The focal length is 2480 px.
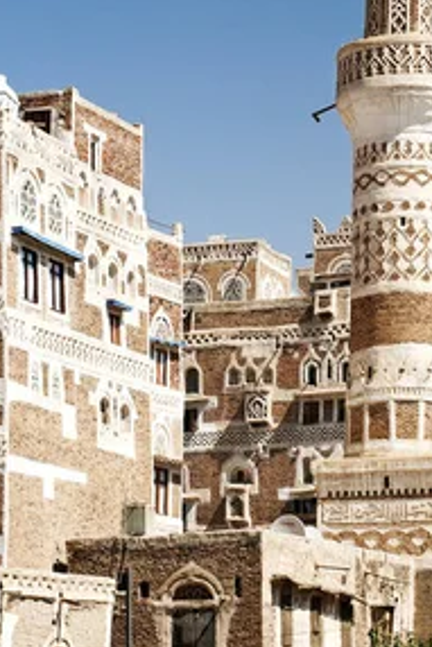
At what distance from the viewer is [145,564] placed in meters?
43.7

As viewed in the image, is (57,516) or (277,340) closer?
(57,516)

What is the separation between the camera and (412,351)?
170 feet

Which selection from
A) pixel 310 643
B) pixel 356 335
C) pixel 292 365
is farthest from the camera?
pixel 292 365

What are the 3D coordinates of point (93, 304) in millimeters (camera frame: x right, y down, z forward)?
(-2608, -411, 52928)

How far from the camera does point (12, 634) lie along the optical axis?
3930cm

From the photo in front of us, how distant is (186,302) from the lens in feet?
257

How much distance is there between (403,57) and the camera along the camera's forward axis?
52456mm

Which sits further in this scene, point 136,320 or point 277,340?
point 277,340

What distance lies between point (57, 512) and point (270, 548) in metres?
7.88

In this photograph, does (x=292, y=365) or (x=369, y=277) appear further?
(x=292, y=365)

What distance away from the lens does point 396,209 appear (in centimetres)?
5230

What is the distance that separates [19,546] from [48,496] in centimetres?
184

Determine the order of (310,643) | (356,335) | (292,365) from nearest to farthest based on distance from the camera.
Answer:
(310,643) < (356,335) < (292,365)

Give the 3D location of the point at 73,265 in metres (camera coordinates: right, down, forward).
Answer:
(-2.99, -1.21, 52.09)

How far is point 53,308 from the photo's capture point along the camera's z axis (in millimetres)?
50932

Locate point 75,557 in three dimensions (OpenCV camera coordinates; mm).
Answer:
(-2531, 4229, 44684)

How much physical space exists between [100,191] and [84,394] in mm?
4881

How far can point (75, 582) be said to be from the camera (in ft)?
137

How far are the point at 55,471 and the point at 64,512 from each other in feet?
2.83

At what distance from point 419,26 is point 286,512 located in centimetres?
1866

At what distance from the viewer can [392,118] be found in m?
52.8

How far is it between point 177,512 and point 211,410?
12.0 metres
